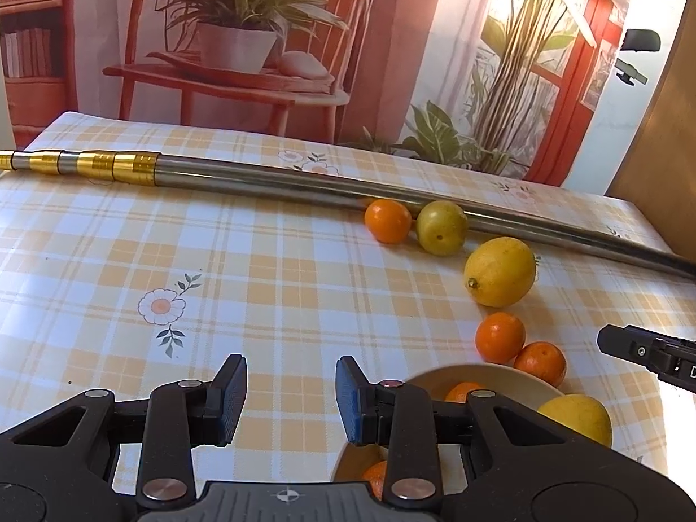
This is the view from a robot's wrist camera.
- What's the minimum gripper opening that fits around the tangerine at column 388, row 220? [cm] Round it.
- Looks like 4 cm.
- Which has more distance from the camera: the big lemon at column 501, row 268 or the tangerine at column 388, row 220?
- My answer is the tangerine.
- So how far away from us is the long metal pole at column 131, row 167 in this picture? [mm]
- Maybe 349 mm.
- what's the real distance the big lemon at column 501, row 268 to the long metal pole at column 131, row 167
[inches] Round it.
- Best guess: 12 in.
